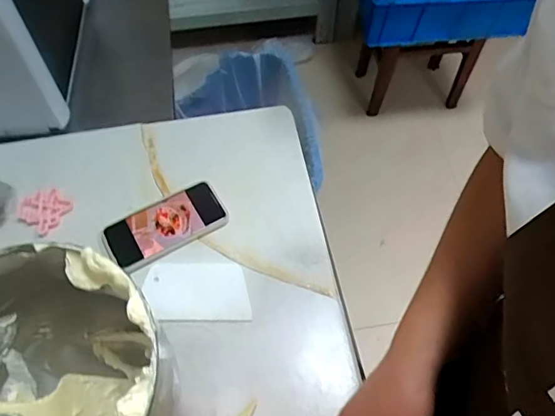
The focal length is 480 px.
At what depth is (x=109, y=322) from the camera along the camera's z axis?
1.783 ft

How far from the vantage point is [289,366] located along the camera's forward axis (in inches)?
23.16

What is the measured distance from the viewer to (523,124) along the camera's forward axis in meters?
0.29

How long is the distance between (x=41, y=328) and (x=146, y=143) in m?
0.33

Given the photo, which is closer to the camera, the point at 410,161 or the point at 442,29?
the point at 442,29

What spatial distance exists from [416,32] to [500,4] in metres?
0.23

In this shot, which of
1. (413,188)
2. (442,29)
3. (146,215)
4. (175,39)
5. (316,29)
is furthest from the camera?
(316,29)

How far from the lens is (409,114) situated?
1.91 metres

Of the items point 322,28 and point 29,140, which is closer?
point 29,140

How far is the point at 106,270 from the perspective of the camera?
15.96 inches

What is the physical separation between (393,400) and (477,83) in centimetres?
158.1

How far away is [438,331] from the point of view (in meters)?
0.41

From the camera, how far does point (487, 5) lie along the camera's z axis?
132.3 centimetres

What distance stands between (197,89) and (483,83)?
1.07 m

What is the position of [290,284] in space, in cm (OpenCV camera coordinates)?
(1.7, 9.9, 62.3)

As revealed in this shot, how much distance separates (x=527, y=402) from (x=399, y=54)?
155.0 centimetres

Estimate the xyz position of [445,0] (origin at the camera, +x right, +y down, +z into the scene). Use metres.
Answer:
(0.433, -0.533, 1.241)

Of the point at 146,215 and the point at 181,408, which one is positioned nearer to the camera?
the point at 181,408

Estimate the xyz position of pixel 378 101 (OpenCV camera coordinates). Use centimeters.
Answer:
(37.2, -39.3, 177.5)

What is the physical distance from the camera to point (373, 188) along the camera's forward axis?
1.75 meters

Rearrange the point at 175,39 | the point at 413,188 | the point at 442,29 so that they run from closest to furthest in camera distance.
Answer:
the point at 442,29, the point at 175,39, the point at 413,188

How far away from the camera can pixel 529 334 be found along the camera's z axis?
0.945 feet

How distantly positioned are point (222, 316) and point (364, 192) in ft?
3.97
